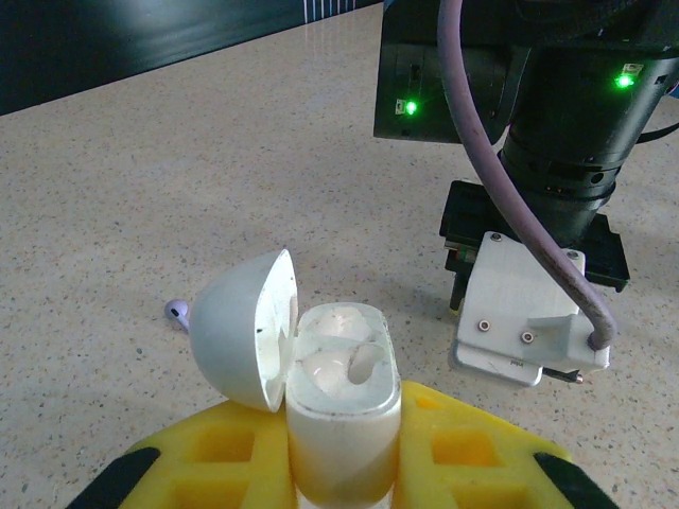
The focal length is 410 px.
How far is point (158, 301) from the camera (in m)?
0.321
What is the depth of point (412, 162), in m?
0.446
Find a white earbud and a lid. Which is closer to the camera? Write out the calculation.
White earbud: at (175, 308), depth ≈ 30.2 cm
Lid: at (244, 317), depth ≈ 6.4 cm
Compare the depths: 6.4 < 30.2
Closer to the camera: lid
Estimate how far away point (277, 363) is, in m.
0.072
